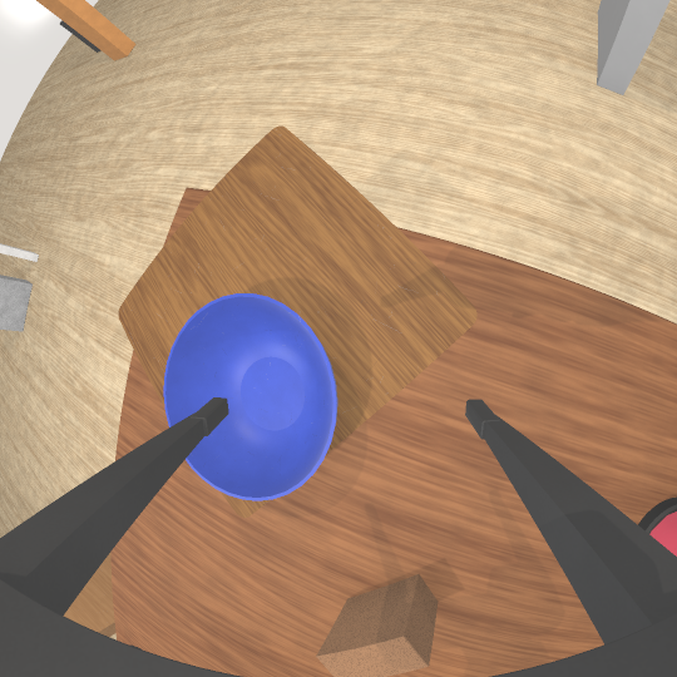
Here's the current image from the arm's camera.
- How far is it, along the gripper's heading, from the fingertips to the bowl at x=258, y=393?
A) 125 millimetres B) 192 millimetres
- B)
- How far is it, along the gripper's heading, from the fingertips to the box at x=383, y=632?
A) 18 millimetres B) 147 millimetres C) 74 millimetres D) 37 millimetres
- D)
- How far is it, along the gripper's heading, from the fingertips to the point at x=467, y=344?
A) 82 millimetres B) 162 millimetres C) 41 millimetres D) 21 millimetres
- B)
- How far is it, along the gripper's heading, from the fingertips to the point at x=492, y=484?
A) 271 millimetres B) 589 millimetres C) 125 millimetres D) 57 millimetres
- C)
- Would you say the box is left or right of the gripper?
A) right B) left
- A)
- I need to line up with the point at x=492, y=484. How far sideways?
A) left: 122 millimetres B) right: 122 millimetres
- B)
- To get the box straight ahead of the gripper, up or down in its camera view?
A) up B) down
- B)
- Looking down from my wrist, is the bowl off to my left?
A) Yes B) No
- A)
